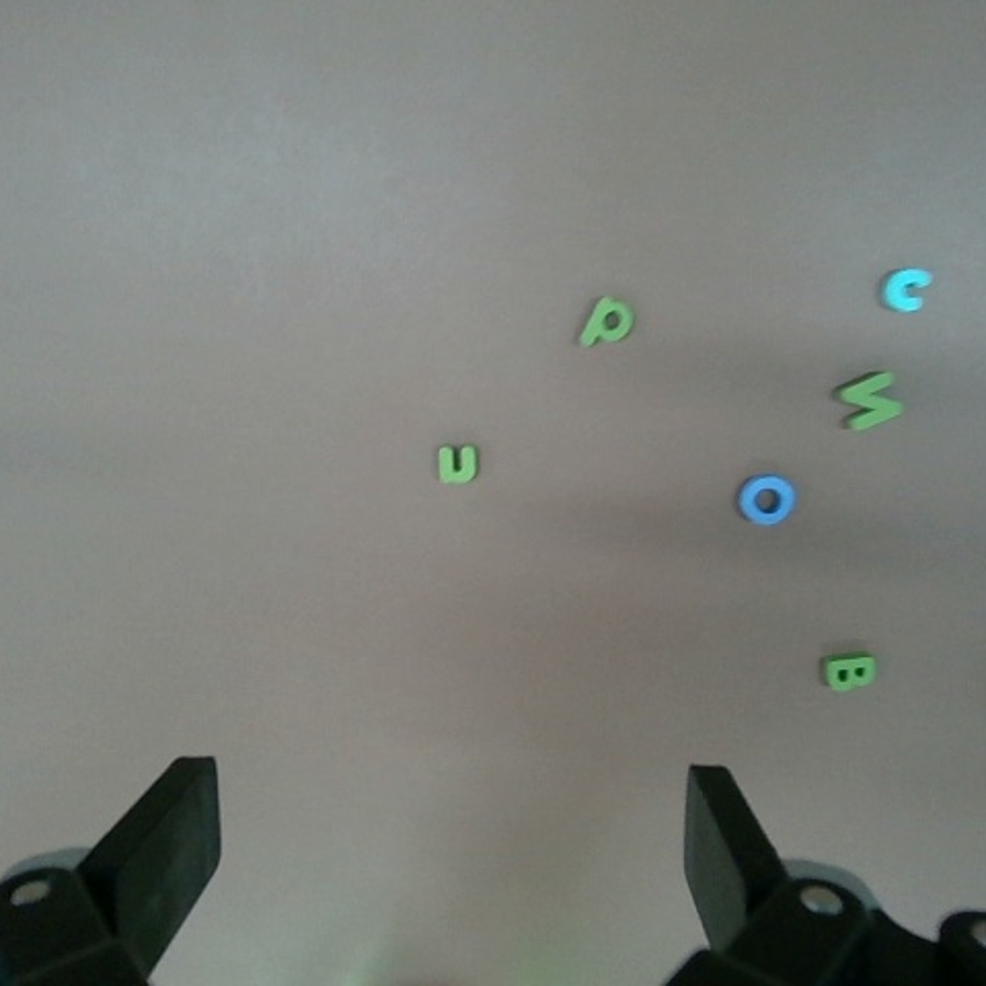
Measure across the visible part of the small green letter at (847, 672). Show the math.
Physical size ~ 3.6 cm
Edges: (824, 672), (876, 672)
Apparent size = 876 - 824 = 52 px
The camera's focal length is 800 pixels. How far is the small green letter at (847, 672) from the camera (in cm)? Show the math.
Depth = focal length * physical size / apparent size = 800 * 3.6 / 52 = 55.4 cm
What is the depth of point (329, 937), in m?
0.640
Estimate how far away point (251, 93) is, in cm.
46.9
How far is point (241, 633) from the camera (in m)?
0.568
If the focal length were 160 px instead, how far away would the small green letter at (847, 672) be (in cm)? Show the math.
Depth = focal length * physical size / apparent size = 160 * 3.6 / 52 = 11.1 cm
